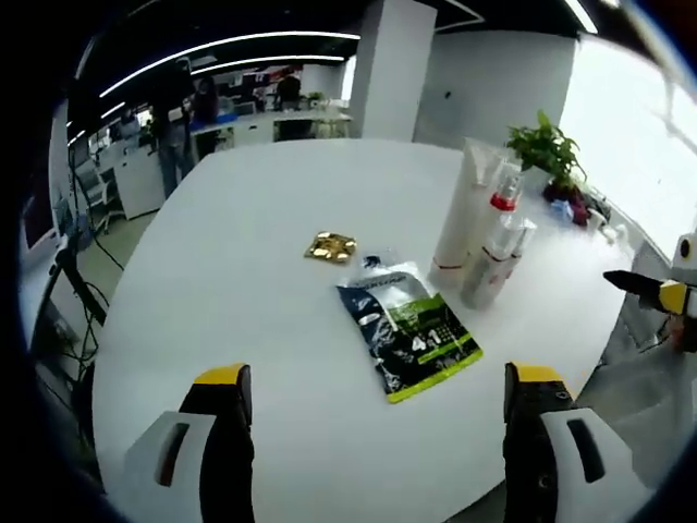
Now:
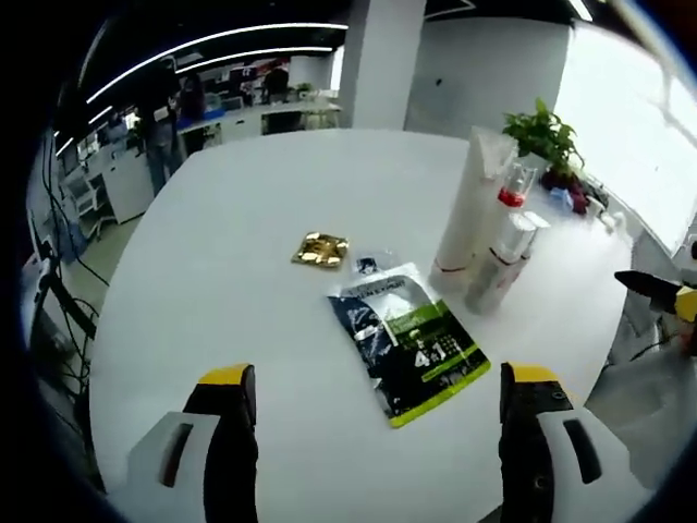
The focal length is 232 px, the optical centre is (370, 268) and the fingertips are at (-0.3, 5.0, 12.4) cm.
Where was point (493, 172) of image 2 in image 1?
[485, 179]
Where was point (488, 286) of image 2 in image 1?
[480, 281]
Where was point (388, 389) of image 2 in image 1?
[387, 368]
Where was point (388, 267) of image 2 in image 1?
[391, 264]
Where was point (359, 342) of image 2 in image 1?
[363, 327]
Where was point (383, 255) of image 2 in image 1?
[386, 253]
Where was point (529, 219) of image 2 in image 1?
[520, 221]
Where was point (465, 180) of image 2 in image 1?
[459, 186]
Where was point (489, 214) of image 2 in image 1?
[482, 217]
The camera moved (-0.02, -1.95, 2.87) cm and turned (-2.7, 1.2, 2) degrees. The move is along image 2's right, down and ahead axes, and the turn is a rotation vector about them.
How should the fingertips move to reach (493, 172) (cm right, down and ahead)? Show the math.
Match in image 1: (485, 179)
Lens distortion: too large to triangulate
Depth ≈ 17.1 cm
Right of the camera ≈ 11.0 cm
Down from the camera ≈ -8.5 cm
Offset = (right, down, depth) - fingertips = (11.0, -8.5, 17.1) - (-0.3, 5.0, 12.4) = (11.3, -13.5, 4.7) cm
Between the fingers? no
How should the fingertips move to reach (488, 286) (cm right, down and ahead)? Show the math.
Match in image 1: (480, 281)
Lens distortion: small
Corrected for the turn = (480, 281) rotated by (2.7, -1.2, -2) degrees = (474, 266)
Parallax in y = 266 - 286 = -20 px
Pixels from centre = 266 - 268 = -2 px
Depth = (focal length * move down - pixels from centre * move ahead) / parallax = (232 * (-1.95) - (-2) * 2.87) / (-20) = (-452.4 - (-5.74)) / (-20) = -446.66 / (-20) = 22.3 cm
Right of the camera ≈ 12.6 cm
Down from the camera ≈ 1.9 cm
Offset = (right, down, depth) - fingertips = (12.6, 1.9, 22.3) - (-0.3, 5.0, 12.4) = (12.9, -3.1, 9.9) cm
Between the fingers? no
